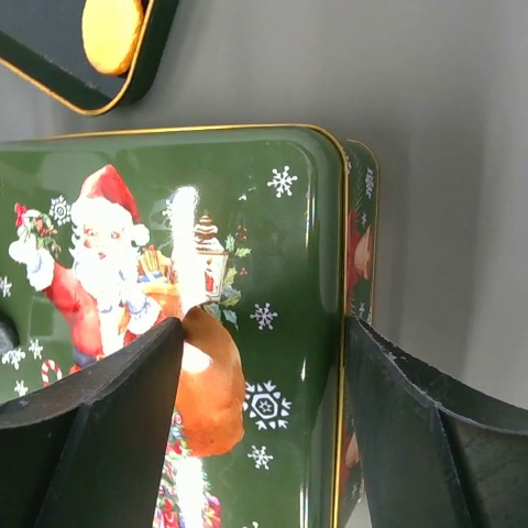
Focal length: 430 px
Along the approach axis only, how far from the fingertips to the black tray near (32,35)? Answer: The black tray near (32,35) is 18.6 cm ahead.
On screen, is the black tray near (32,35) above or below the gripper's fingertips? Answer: The black tray near (32,35) appears above the gripper's fingertips in the picture.
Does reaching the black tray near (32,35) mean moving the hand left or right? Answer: Left, that's it.
